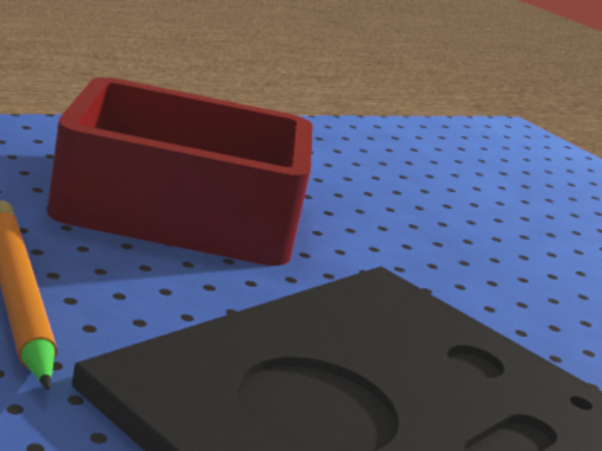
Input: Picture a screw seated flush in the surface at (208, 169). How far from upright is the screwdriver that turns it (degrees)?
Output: 90 deg
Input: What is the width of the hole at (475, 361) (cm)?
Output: 2 cm
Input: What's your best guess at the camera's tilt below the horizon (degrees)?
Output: 23 deg
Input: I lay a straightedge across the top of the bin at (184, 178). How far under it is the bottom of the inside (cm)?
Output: 4 cm
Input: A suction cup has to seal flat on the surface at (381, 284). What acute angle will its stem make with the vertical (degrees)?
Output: 0 deg
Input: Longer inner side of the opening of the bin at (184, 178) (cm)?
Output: 9 cm
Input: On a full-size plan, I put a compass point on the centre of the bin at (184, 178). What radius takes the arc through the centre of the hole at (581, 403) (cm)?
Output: 20 cm
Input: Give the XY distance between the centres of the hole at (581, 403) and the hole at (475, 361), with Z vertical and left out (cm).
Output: 4 cm
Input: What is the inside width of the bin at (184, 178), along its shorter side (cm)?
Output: 7 cm
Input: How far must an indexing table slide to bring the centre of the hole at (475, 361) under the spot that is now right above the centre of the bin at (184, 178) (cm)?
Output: 16 cm
